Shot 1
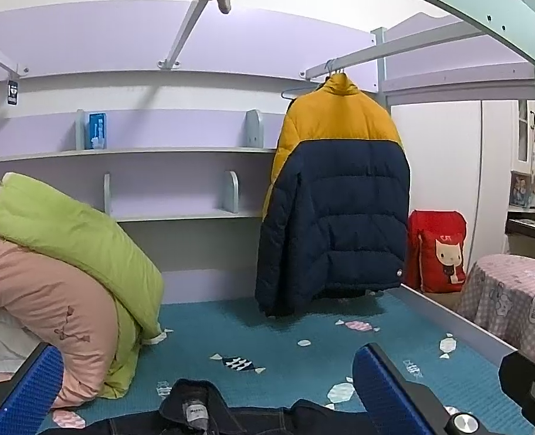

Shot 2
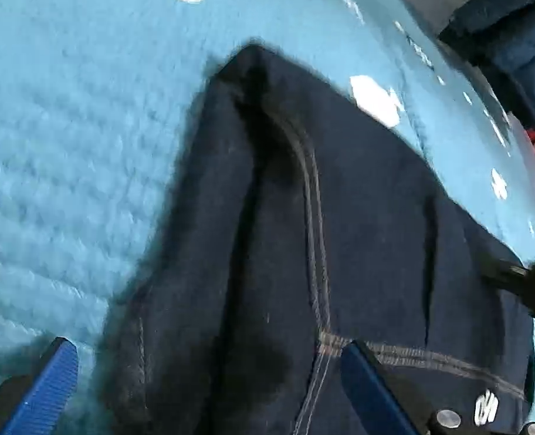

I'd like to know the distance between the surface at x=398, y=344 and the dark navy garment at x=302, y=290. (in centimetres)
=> About 7.0 centimetres, straight-line.
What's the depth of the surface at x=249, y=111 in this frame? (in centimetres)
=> I'd say 19.1 centimetres.
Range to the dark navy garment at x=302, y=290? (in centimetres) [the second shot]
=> It's 14.8 centimetres away.
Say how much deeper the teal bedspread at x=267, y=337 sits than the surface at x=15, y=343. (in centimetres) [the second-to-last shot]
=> By about 52.2 centimetres.
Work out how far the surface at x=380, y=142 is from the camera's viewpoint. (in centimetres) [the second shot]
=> Close to 22.1 centimetres.
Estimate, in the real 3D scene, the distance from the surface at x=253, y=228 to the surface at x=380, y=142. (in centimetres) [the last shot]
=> roughly 11.5 centimetres
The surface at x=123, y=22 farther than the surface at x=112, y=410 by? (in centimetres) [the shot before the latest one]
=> Just about 39.6 centimetres.
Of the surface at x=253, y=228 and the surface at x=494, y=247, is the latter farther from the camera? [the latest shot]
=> yes
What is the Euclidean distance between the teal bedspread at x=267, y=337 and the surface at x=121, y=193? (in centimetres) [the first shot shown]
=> Approximately 75.0 centimetres.
